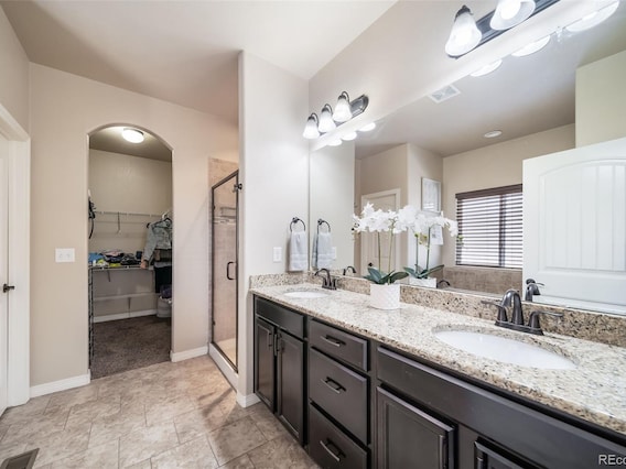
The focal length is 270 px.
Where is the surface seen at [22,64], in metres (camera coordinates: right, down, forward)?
(-2.25, -1.32, 2.12)

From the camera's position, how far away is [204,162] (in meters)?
3.10

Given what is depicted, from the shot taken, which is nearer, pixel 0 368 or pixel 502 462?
pixel 502 462

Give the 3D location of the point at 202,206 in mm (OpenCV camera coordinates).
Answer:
(-1255, -319, 3075)

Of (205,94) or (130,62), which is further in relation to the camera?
(205,94)

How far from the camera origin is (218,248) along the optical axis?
311 cm

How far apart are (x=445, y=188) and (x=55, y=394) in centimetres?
334

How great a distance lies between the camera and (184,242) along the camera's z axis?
9.66ft

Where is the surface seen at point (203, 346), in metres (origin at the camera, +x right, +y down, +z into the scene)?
(-1.24, 1.26, 3.06)

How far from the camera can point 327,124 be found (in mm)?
2186

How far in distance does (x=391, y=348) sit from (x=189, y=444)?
151cm

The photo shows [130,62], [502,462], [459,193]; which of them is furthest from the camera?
[130,62]

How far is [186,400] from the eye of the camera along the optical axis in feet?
7.03

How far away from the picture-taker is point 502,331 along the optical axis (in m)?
1.08

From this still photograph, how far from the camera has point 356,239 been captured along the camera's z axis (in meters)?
2.00

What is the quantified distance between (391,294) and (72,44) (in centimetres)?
293

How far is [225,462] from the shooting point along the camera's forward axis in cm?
153

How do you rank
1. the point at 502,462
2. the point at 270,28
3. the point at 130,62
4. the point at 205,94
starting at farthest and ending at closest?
the point at 205,94 > the point at 130,62 > the point at 270,28 > the point at 502,462

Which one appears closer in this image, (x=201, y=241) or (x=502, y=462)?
(x=502, y=462)

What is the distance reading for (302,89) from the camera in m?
2.50

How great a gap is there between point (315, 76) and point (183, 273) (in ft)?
7.89

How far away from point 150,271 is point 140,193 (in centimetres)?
134

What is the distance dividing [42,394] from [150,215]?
118 inches
